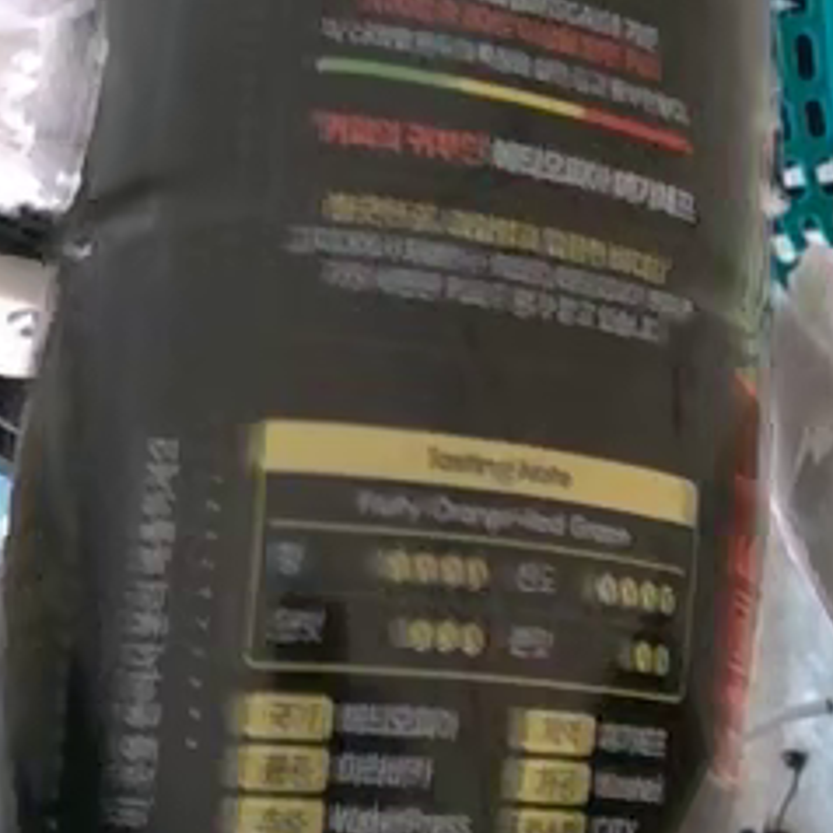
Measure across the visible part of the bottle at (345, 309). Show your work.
Actual size ≈ 5.0 cm
Edge pixels: (53, 284), (754, 344)
Size in pixels = √((754 - 53)² + (344 - 284)²) = 704 px
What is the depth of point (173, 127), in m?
0.091
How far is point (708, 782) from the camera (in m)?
0.095
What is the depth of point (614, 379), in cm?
9.3
